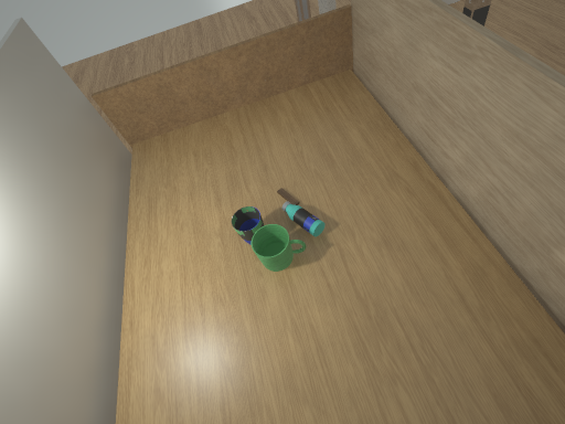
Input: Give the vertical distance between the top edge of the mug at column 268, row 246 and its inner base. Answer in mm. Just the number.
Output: 81
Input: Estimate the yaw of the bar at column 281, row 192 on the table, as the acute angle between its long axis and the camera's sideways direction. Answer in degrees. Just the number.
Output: 50
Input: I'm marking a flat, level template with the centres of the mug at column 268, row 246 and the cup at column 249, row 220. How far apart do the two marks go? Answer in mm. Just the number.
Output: 96
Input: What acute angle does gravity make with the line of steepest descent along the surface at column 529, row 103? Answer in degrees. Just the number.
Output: 0
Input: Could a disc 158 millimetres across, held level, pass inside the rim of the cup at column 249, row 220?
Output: Nope.
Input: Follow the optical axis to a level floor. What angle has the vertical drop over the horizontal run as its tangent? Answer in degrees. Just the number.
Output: 52
